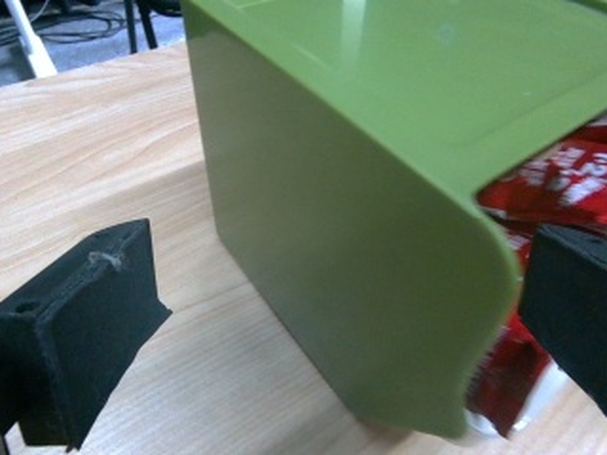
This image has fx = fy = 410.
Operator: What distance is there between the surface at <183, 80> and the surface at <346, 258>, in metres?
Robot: 0.275 m.
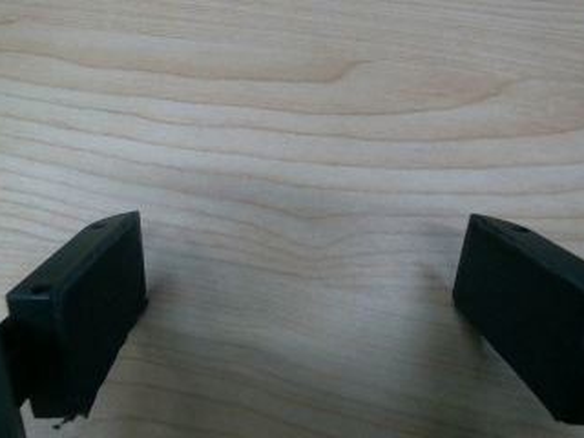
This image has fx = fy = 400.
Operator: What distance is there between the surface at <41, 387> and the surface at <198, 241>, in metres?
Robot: 0.055 m.
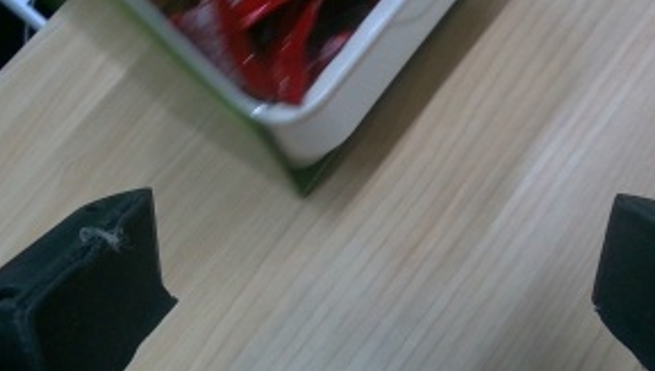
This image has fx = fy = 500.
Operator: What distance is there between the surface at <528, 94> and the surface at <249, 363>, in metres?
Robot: 0.136 m.
